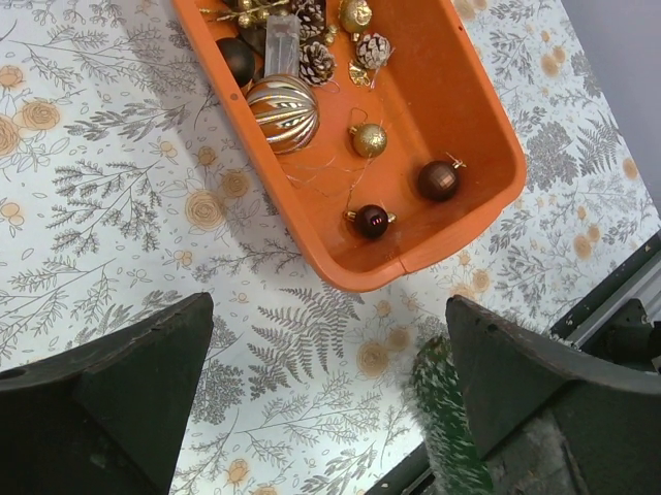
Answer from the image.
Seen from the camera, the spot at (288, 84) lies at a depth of 14.5 in.
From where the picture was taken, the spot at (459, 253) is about 20.4 in away.
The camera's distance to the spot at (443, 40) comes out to 17.2 in.
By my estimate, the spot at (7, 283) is 12.7 in from the camera.
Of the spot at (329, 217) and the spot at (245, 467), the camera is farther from the spot at (329, 217).
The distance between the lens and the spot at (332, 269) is 12.7 in.
